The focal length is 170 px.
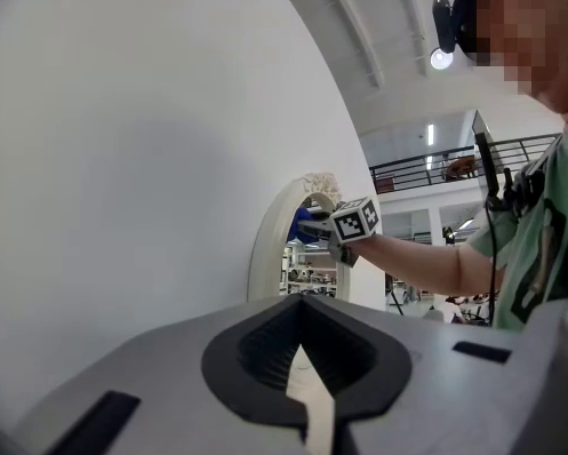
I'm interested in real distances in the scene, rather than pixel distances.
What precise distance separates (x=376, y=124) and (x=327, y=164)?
5249mm

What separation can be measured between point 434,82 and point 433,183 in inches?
124.15

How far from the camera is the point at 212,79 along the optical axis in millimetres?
295

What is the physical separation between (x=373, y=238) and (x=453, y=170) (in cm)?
484.4

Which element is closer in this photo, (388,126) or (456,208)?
(456,208)

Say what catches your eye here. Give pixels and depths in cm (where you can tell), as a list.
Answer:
- ceiling lamp (441, 57)
- dark railing (424, 165): 324.3 cm

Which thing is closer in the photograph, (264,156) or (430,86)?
(264,156)

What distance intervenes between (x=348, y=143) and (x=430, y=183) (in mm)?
3567

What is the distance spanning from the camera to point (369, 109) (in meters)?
4.055

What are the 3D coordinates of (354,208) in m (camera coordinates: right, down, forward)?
(0.132, -0.034, 0.304)

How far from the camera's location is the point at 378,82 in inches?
133.51

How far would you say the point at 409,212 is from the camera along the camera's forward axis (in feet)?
10.704

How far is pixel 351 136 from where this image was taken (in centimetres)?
124.9

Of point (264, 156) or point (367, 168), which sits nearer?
point (264, 156)

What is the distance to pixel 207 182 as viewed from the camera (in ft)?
0.986

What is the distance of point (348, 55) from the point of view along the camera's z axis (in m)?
2.970

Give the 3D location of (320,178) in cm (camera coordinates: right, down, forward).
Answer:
(11.7, -15.6, 53.0)

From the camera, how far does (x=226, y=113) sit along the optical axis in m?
0.331
